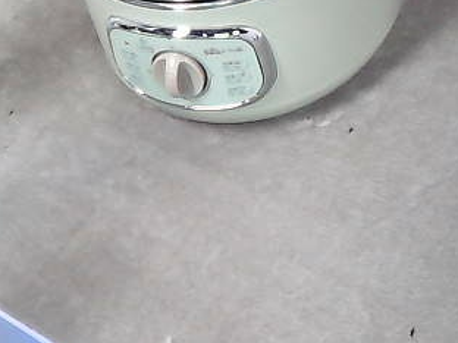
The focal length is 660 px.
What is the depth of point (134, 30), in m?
0.438
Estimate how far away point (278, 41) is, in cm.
42.8
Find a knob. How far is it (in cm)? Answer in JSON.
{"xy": [179, 72], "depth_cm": 44.0}
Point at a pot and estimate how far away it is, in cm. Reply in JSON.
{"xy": [238, 2], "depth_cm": 40.3}
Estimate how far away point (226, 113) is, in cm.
48.2
